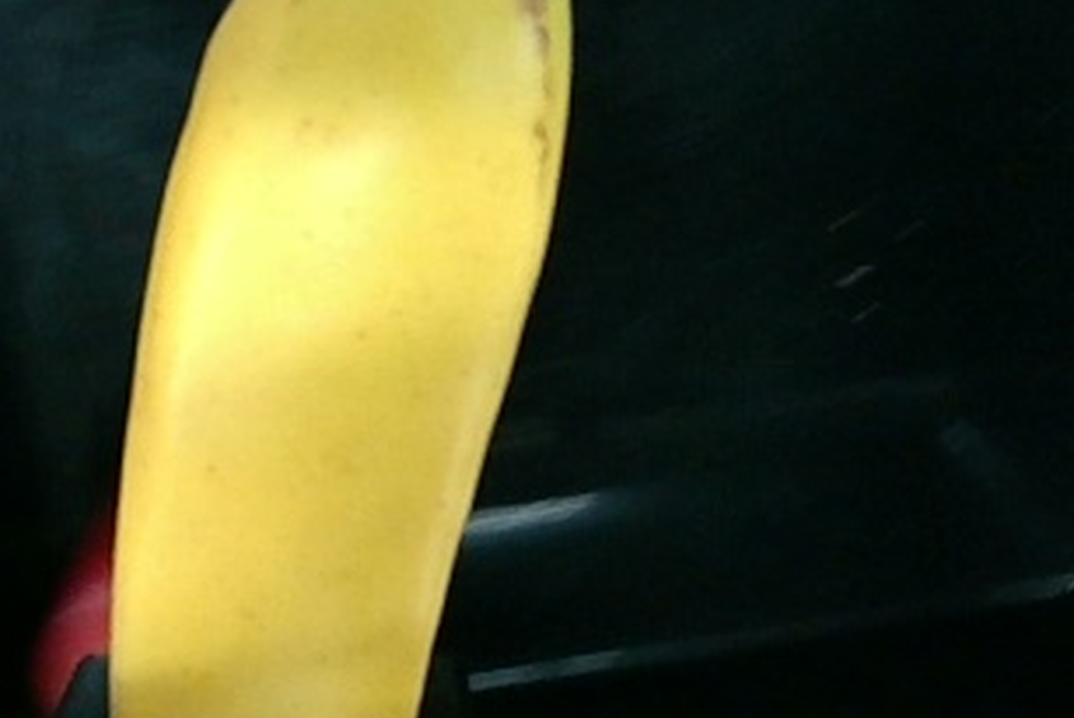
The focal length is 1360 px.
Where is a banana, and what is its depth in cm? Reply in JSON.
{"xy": [358, 204], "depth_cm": 11.9}
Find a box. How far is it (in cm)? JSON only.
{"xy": [963, 502], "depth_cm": 35.8}
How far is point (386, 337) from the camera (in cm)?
12.3
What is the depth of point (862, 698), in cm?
35.2
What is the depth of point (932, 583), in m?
0.366
